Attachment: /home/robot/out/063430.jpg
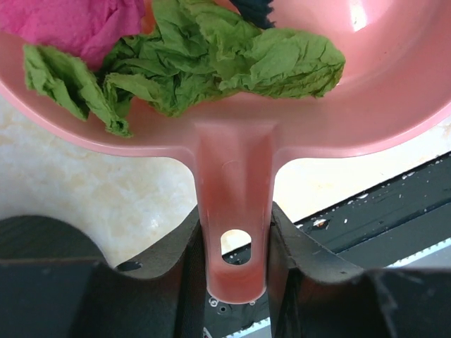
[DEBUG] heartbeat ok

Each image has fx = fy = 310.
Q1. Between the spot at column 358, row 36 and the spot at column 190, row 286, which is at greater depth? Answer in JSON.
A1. {"result": "spot at column 358, row 36"}

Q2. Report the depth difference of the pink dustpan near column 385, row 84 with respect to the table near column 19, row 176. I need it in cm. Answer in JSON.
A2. {"result_cm": -26.1}

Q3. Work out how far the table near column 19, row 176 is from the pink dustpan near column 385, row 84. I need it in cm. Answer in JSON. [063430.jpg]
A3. {"result_cm": 39.6}

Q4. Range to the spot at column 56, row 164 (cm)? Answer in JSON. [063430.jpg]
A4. {"result_cm": 36.0}

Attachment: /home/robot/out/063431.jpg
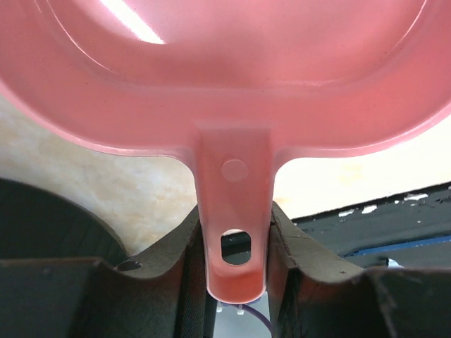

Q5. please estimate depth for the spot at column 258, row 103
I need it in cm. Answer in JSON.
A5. {"result_cm": 10.9}

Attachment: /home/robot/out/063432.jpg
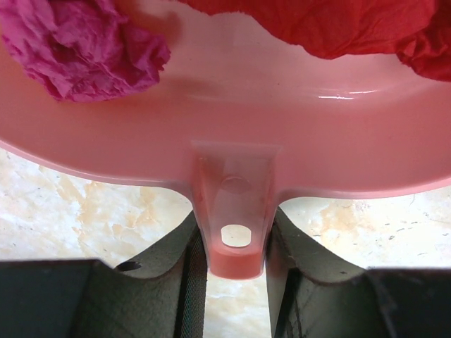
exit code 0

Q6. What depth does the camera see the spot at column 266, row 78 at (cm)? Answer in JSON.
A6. {"result_cm": 9.9}

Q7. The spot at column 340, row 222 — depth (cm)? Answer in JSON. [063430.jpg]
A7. {"result_cm": 39.6}

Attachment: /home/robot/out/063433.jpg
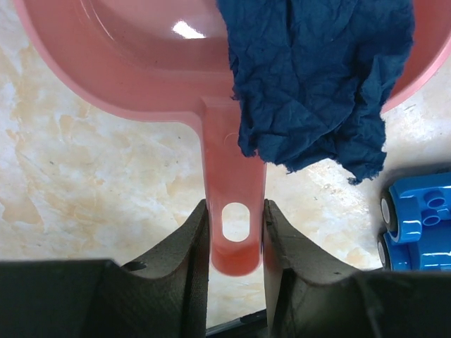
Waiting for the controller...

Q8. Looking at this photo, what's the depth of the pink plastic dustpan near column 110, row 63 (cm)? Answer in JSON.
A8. {"result_cm": 12.2}

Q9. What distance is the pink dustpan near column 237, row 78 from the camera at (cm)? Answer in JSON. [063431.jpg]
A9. {"result_cm": 11.3}

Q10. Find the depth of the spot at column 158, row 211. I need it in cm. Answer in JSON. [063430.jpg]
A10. {"result_cm": 38.3}

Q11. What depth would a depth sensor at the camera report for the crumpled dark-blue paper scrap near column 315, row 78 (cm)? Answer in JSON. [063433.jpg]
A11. {"result_cm": 9.1}

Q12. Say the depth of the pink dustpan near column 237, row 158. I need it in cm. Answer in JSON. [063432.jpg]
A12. {"result_cm": 9.4}

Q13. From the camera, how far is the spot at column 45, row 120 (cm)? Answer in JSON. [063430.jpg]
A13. {"result_cm": 9.1}

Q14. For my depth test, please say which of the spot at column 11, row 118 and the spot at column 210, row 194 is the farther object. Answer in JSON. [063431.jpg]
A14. {"result": "spot at column 11, row 118"}

